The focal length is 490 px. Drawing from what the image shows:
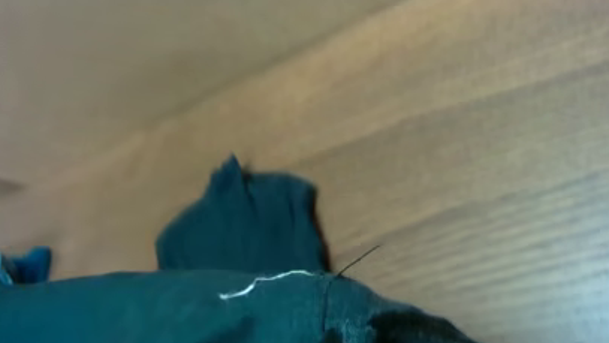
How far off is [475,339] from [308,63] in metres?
0.372

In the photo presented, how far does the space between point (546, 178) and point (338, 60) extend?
0.930ft

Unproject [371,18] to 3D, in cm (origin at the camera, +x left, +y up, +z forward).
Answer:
(-7.7, 17.1, 54.1)

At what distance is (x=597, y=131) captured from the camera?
32.7 cm

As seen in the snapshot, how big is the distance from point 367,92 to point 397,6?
0.106 m

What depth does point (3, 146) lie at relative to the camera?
2.886 feet

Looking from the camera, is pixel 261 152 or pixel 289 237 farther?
pixel 261 152

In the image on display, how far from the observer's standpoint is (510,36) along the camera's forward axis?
40.8 cm

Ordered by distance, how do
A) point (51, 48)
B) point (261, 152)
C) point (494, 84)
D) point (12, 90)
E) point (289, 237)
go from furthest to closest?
point (12, 90), point (51, 48), point (261, 152), point (289, 237), point (494, 84)

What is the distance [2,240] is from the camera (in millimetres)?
984

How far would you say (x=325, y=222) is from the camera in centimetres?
46.3

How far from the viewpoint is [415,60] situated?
47.2 cm

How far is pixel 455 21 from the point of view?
45.7cm

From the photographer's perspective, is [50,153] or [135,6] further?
[50,153]

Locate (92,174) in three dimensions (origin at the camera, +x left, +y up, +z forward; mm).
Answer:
(350, -5, 848)

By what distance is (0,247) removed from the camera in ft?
3.197

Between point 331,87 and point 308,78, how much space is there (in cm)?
4.4

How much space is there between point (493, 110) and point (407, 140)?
0.266ft

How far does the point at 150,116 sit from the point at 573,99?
60.1 centimetres

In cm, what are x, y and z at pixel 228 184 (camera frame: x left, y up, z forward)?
(8.5, -1.6, 56.6)

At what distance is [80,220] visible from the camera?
2.640 ft

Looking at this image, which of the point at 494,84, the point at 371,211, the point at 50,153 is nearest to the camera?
the point at 494,84

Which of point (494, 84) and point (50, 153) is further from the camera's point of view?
point (50, 153)
